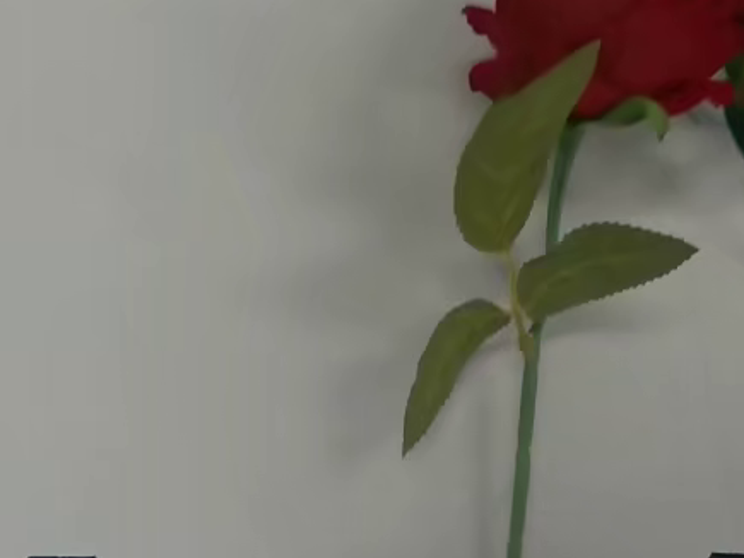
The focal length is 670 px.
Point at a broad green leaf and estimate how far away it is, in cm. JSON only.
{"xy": [462, 331], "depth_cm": 24.5}
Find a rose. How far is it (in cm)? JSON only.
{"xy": [649, 4], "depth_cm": 20.0}
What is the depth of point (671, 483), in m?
0.272
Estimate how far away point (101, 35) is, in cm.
22.9
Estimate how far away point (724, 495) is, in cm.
27.8
